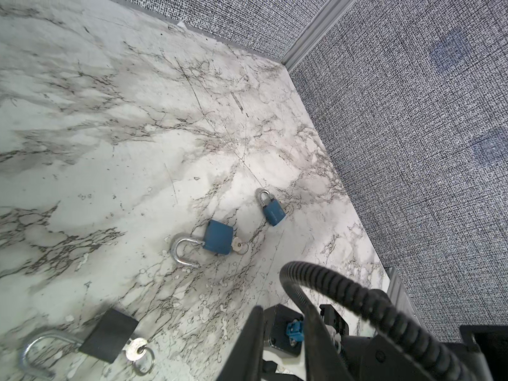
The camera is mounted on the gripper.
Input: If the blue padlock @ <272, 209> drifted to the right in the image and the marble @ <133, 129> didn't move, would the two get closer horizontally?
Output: no
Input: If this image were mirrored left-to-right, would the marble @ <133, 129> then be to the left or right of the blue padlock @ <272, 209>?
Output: right
